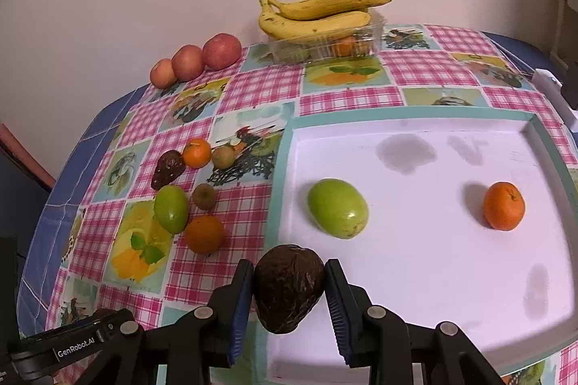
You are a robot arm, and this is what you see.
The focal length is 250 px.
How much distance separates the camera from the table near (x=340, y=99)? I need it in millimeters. 270 millimeters
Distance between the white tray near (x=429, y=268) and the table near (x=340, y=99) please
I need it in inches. 8.3 inches
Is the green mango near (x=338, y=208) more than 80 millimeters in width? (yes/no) No
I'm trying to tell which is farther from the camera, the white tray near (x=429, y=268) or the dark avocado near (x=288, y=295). The white tray
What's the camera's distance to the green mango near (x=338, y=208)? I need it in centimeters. 16.7 centimeters
